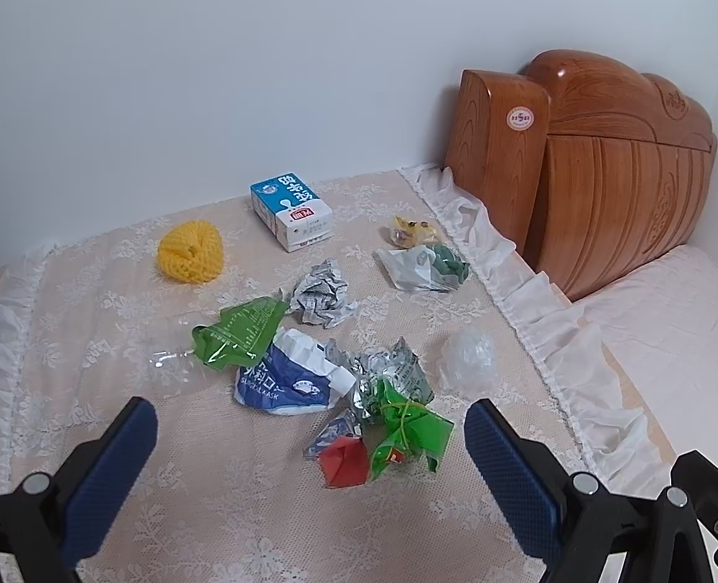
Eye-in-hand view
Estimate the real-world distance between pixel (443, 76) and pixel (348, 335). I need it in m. 0.413 m
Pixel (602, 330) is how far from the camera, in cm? 81.6 cm
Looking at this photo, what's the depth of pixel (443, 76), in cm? 50.1 cm
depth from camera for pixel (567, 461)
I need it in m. 0.292 m
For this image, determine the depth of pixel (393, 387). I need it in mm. 318 mm
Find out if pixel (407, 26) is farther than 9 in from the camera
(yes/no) Yes
